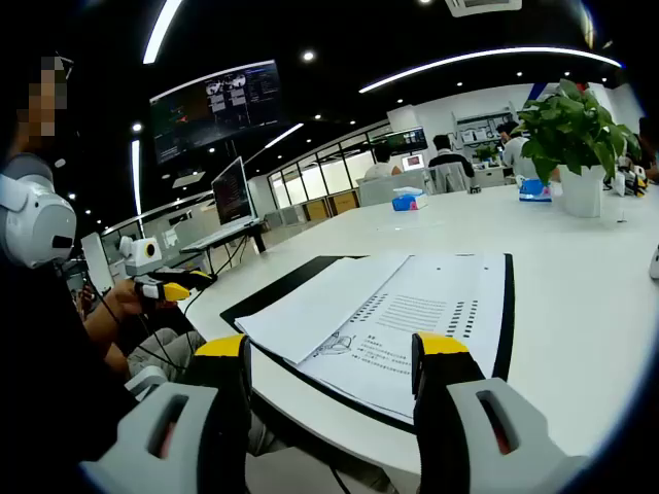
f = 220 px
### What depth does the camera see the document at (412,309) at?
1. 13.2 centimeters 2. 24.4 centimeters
2. 24.4 centimeters

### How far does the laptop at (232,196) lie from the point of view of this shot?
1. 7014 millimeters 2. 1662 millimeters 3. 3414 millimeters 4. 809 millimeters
4. 809 millimeters

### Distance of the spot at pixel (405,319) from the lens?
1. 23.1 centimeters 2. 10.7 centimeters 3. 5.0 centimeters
1. 23.1 centimeters

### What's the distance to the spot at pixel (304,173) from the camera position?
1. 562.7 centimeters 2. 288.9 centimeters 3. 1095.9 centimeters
1. 562.7 centimeters

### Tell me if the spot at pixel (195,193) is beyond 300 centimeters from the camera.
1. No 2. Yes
2. Yes

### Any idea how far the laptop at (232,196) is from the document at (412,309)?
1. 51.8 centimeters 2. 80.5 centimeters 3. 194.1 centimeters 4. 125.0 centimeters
2. 80.5 centimeters

